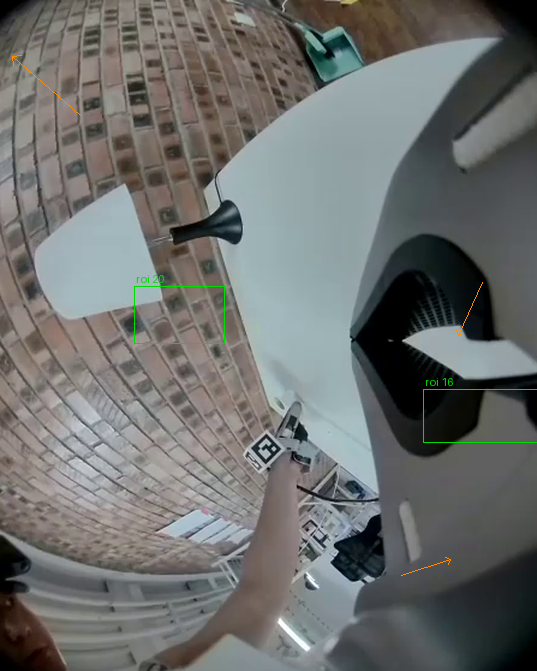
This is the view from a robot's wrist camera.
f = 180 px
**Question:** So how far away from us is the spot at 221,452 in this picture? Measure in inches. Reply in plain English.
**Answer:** The camera depth at the spot at 221,452 is 27.0 inches.

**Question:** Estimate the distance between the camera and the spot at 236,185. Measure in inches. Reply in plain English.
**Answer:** The camera sees the spot at 236,185 at a depth of 11.4 inches.

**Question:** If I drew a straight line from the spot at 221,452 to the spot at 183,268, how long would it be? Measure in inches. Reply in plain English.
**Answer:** Taking depth into account, the spot at 221,452 and the spot at 183,268 are 28.6 inches apart.

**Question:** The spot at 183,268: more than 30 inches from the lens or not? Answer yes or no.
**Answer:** no

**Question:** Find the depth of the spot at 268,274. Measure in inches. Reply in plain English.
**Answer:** The range from the camera to the spot at 268,274 is 14.0 inches.

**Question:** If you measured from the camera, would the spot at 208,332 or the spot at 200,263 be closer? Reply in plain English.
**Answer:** In this photo, of the spot at 208,332 and the spot at 200,263, the one closer to the camera is the spot at 200,263.

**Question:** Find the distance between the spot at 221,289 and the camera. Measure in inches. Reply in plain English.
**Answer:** The z-distance from the camera to the spot at 221,289 is 19.8 inches.

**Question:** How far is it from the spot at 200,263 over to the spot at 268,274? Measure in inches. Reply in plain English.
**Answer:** Measured in 3D, the distance from the spot at 200,263 to the spot at 268,274 is 8.4 inches.

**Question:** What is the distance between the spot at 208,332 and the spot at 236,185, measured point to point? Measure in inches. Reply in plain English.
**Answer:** Going straight from the spot at 208,332 to the spot at 236,185 covers 14.8 inches.

